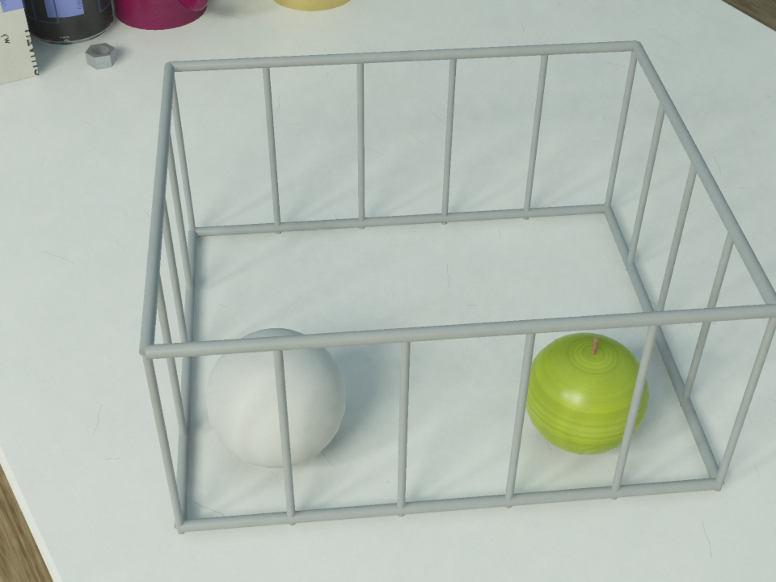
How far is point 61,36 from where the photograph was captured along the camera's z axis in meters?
0.831

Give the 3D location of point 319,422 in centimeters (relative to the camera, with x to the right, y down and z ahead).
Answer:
(-3.1, 6.0, 50.6)

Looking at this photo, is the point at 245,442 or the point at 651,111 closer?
the point at 245,442

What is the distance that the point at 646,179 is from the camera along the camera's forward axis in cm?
60.6

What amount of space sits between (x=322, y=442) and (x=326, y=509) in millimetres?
31

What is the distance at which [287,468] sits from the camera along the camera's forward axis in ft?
1.597

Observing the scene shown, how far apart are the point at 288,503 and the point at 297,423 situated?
3.7cm

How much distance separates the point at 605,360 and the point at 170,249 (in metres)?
0.215

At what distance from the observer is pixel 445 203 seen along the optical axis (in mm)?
671

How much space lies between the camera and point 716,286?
51.5cm

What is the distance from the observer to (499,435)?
0.557m

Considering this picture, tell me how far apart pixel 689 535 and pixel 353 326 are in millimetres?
211

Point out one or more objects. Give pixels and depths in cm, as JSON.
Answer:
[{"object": "nut", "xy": [101, 56], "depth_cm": 80.8}]

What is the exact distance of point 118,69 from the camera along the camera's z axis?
0.815 meters

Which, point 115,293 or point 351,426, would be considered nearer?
point 351,426

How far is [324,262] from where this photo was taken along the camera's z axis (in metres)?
0.655

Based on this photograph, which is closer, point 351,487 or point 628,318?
point 628,318

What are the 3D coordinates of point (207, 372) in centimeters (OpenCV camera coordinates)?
(-9.6, 4.3, 58.8)
